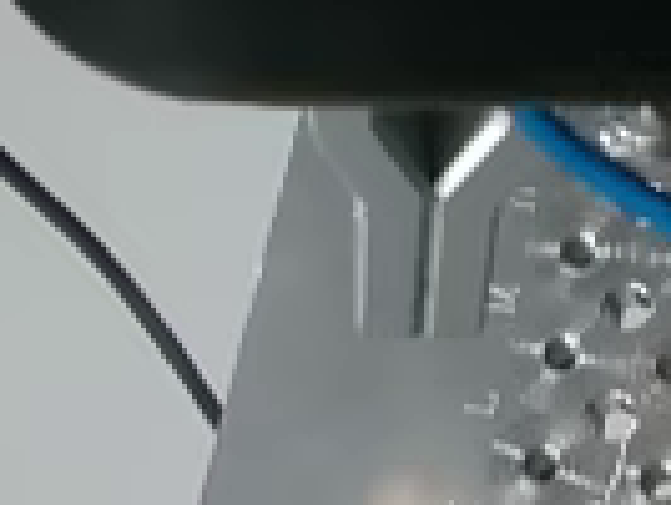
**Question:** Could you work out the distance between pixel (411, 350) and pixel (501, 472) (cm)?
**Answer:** ~2.9 cm

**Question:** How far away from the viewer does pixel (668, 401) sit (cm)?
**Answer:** Somewhere near 26.0 cm.

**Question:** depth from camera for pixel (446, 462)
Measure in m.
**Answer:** Around 0.269 m.

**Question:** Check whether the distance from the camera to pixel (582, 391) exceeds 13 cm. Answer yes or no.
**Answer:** Yes.

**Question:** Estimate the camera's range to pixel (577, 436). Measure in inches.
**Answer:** I'd say 10.3 in.

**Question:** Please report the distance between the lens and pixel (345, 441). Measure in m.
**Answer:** It's roughly 0.276 m from the lens.

